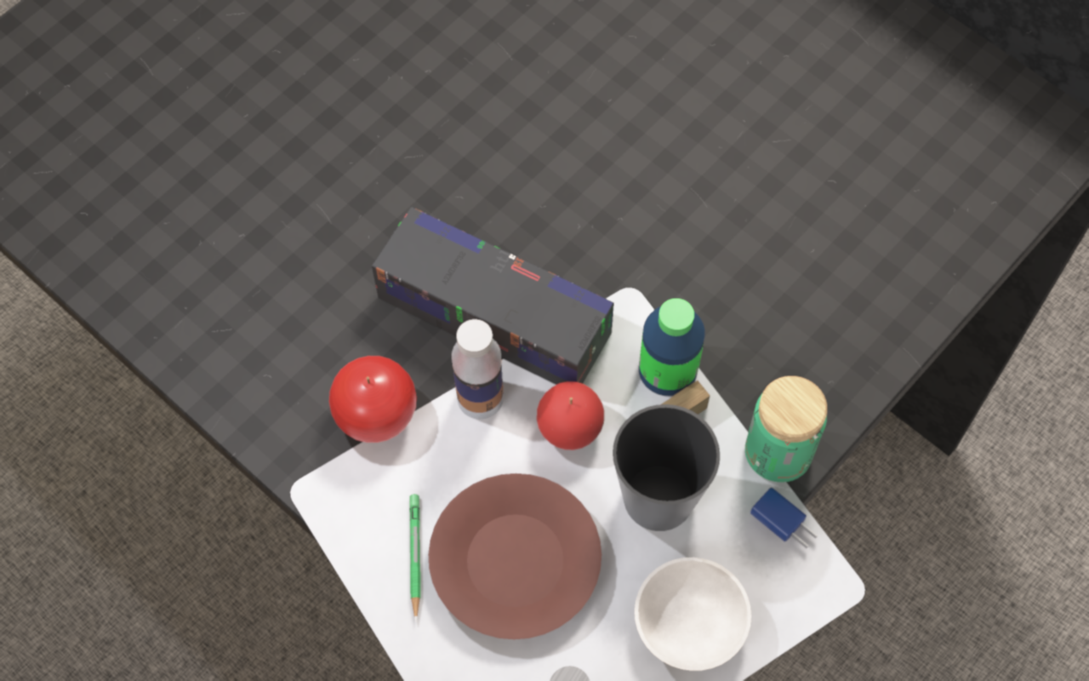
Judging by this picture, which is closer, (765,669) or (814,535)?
(814,535)

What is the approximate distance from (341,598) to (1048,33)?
1241 mm

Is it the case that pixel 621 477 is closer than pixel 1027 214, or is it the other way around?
pixel 621 477

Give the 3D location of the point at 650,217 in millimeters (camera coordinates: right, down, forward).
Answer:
(103, -120, 1585)

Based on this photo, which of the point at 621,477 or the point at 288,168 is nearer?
the point at 621,477

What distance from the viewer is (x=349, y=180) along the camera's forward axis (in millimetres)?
1604

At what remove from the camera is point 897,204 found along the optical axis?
1.59 metres

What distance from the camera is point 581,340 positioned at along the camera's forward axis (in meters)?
1.45

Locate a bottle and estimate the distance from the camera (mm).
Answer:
[670, 348], 1424 mm

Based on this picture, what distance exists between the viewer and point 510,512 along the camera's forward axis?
1447mm

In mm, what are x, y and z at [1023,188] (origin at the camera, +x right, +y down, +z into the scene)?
(471, -149, 1598)

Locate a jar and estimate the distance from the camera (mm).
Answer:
[786, 429], 1370 mm

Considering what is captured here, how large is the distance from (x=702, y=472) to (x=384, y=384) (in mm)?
289

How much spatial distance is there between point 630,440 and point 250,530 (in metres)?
1.08

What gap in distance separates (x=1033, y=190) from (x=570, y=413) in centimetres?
53.0

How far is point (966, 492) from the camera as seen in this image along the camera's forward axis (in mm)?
2362

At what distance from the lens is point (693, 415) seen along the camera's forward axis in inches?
54.22

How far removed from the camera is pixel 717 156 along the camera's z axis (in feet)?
5.30

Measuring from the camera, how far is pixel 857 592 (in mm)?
1419
